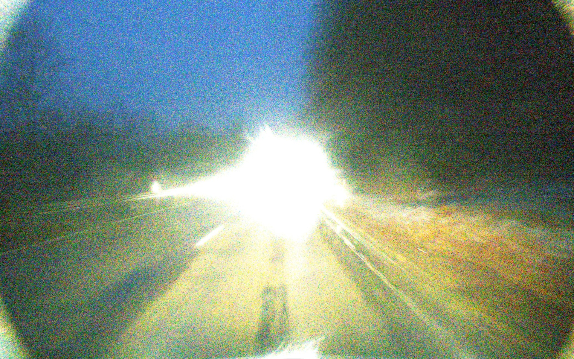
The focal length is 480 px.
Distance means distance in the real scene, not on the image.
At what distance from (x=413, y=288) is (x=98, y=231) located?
9.97 m

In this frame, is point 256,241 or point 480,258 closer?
point 480,258

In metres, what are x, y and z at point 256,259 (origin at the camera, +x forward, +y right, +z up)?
(9.28, -0.67, -1.51)

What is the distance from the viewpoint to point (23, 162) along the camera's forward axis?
32.2 metres

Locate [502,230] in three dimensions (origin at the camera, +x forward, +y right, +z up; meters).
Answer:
(8.40, 3.67, -0.89)

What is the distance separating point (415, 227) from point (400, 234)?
1.30ft

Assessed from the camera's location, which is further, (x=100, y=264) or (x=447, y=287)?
(x=100, y=264)

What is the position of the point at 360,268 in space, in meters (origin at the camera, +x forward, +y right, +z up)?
(8.67, 1.23, -1.58)

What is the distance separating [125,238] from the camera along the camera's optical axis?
39.7 ft

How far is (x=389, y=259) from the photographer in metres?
9.33

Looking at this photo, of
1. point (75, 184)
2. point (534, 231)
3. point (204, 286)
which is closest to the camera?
point (204, 286)

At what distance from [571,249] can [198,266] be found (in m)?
5.76

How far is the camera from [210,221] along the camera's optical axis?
55.0ft

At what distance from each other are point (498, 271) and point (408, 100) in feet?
72.5

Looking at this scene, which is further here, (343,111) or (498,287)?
(343,111)

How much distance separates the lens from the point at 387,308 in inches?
236

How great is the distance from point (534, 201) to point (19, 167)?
32.8 meters

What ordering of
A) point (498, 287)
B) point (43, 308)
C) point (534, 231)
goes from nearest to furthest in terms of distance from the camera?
point (43, 308) → point (498, 287) → point (534, 231)

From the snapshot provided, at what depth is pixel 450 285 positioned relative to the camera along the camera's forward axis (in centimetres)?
646

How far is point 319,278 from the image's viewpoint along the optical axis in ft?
25.1

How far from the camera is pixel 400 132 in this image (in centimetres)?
2991

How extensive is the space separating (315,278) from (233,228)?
6.91m

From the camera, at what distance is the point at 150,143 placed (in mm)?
75626
